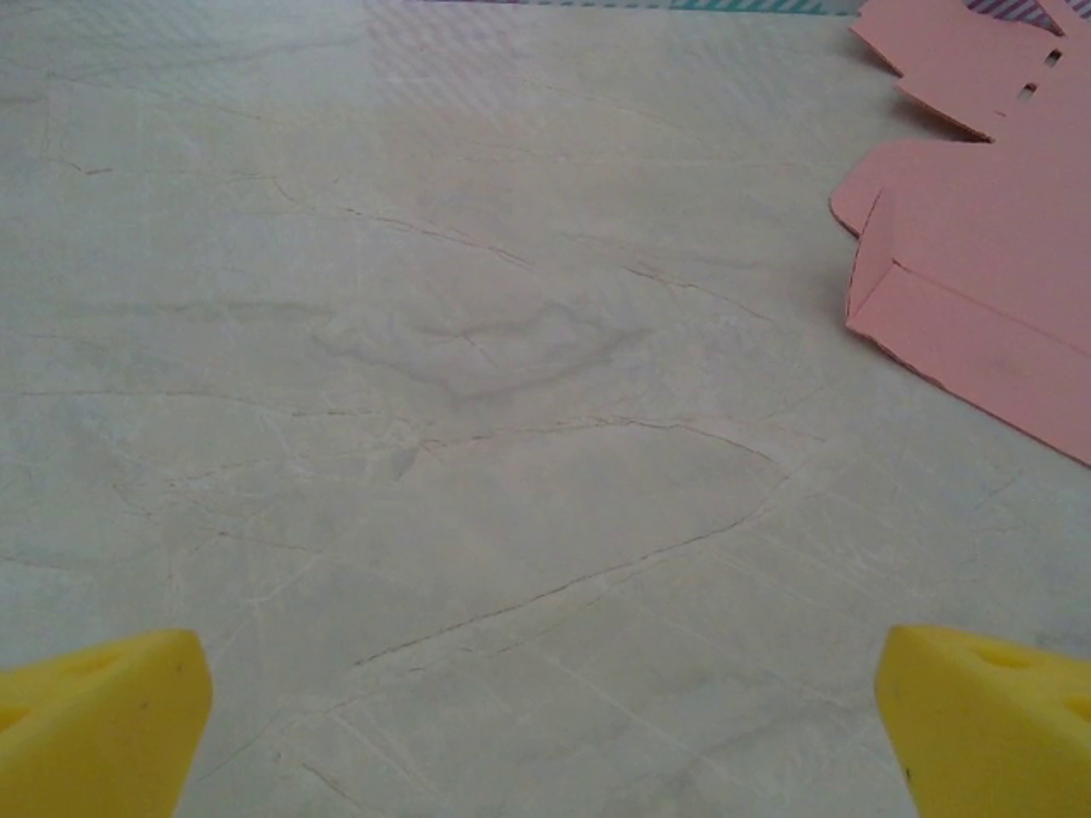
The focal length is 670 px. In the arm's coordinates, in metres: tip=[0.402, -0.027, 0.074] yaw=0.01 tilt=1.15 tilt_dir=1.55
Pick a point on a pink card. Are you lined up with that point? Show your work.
Pink card: at (972, 271)
Going straight down, the gripper lands at: (522, 759)
Error right in the picture ≈ 0.159 m
Error up in the picture ≈ 0.156 m
Picture right, in the arm's axes = (cos(yaw), sin(yaw)) = (cos(0.01), sin(0.01)) = (1.000, 0.010)
Picture up, in the arm's axes = (-sin(yaw), cos(yaw)) = (-0.010, 1.000)
Move = error right × picture right + error up × picture up = 0.159 × (1.000, 0.010) + 0.156 × (-0.010, 1.000) = (0.157, 0.158) m
New position = tip + move = (0.402, -0.027) + (0.157, 0.158) = (0.559, 0.131) m
Length of the move = √(0.157² + 0.158²) = 0.223 m
Lined up (within 0.02 m)? 0.223 ≥ 0.02, so no
